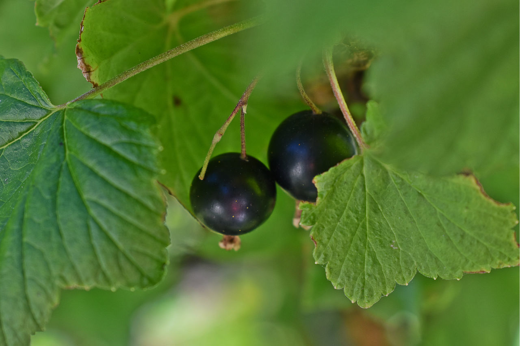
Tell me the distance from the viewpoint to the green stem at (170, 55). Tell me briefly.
7.9 cm.
